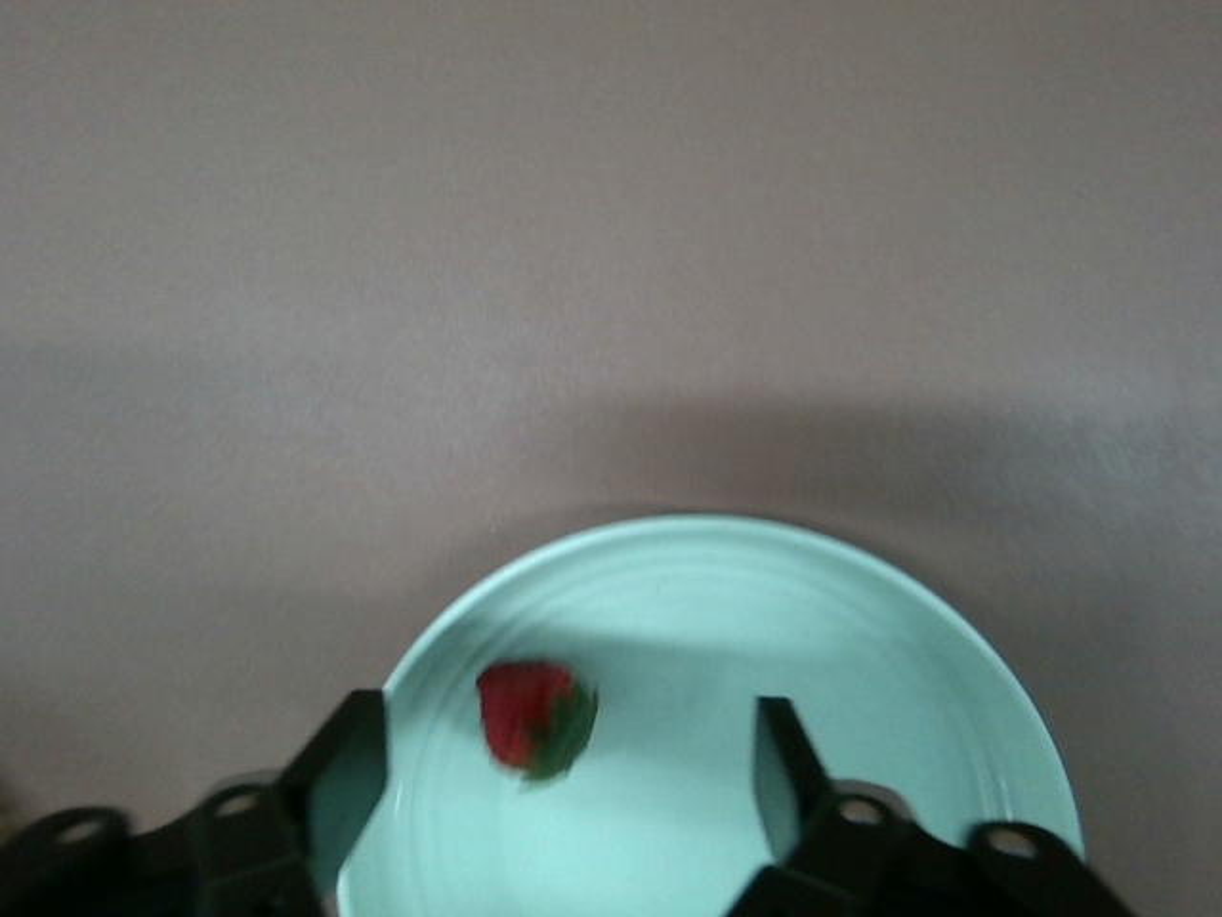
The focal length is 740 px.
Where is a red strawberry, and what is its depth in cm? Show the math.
Position in the image: (535, 719)
Edge pixels: (537, 660), (537, 780)
Span in the image = 780 − 660 = 120 px
True span ≈ 3.2 cm
Distance = focal length × true span / span in the image = 740 × 3.2 / 120 = 19.7 cm
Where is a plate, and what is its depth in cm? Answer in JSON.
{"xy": [860, 631], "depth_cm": 20.7}
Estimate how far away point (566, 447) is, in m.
0.217
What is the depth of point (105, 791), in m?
0.236
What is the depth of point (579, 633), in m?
0.215
